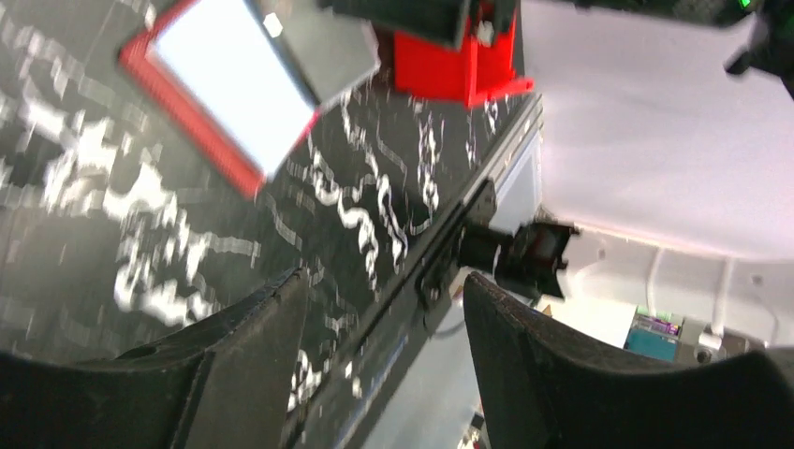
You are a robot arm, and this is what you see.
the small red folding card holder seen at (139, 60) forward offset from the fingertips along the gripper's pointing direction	0.107 m
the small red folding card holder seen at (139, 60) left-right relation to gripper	Left
